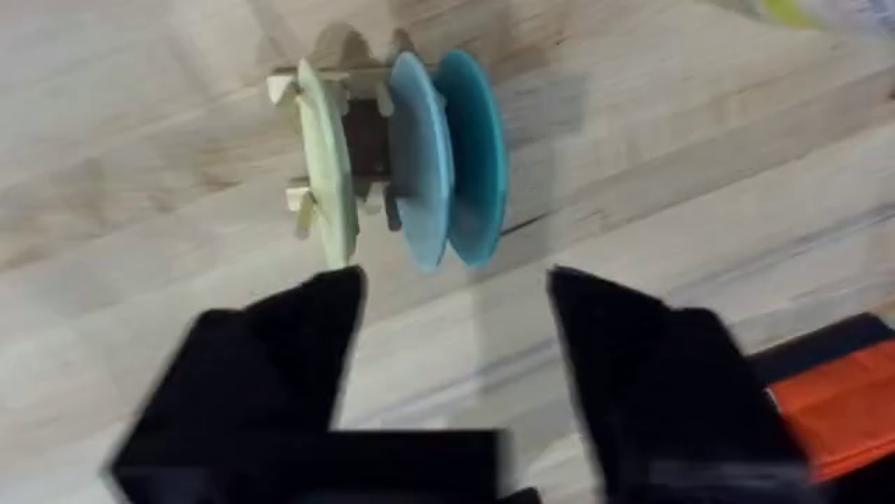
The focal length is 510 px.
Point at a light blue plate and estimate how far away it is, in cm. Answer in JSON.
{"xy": [421, 154], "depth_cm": 25.2}
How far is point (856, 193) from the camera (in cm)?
41.9
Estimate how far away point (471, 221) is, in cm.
26.3
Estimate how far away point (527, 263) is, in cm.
39.3
